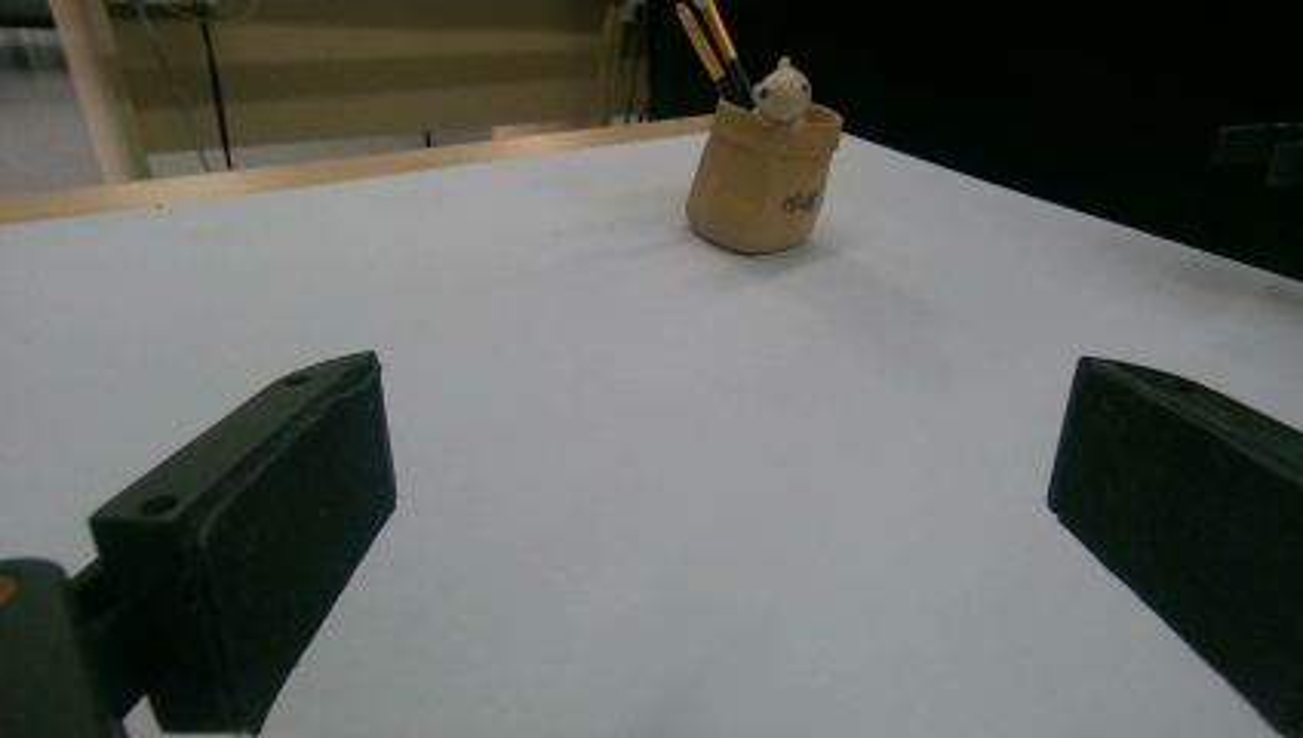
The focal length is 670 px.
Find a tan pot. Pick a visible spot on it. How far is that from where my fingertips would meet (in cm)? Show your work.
Where the fingertips would meet: at (710, 381), depth ≈ 11.2 cm
Tan pot: at (766, 161), depth ≈ 36.7 cm
Ahead = object depth - fingertip depth = 36.7 - 11.2 = 25.5 cm
Right of the fingertips ≈ 5.4 cm
Down from the fingertips ≈ -11.6 cm
Distance = √(ahead² + right² + down²) = √(25.5² + 5.4² + (-11.6)²) = 28.5 cm
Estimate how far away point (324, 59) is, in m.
1.43
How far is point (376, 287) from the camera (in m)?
0.31
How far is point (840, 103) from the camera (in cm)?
114.6
